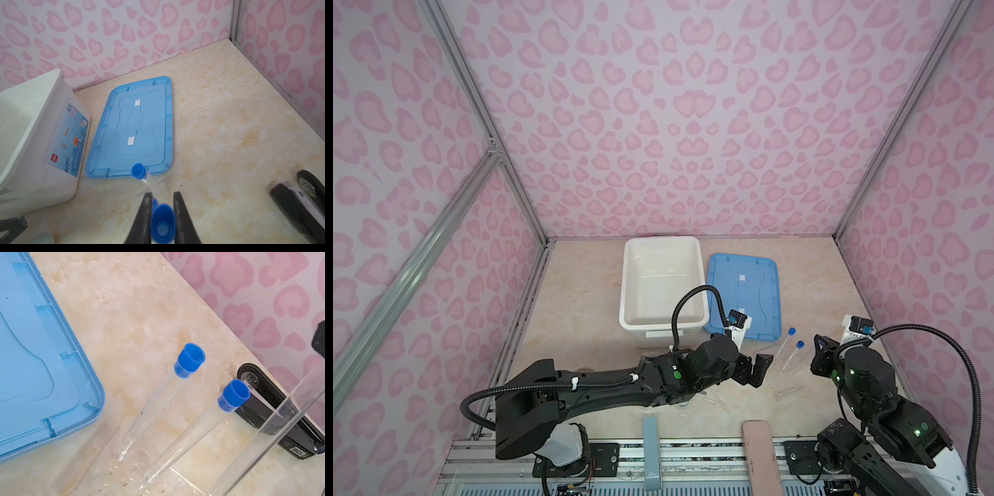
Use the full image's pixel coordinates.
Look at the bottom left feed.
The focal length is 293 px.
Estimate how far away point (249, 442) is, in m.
0.402
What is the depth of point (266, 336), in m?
0.559
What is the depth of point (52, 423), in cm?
29.6
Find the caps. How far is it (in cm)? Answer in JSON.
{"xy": [188, 359], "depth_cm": 19.1}
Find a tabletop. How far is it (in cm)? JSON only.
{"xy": [132, 271], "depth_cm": 50.0}
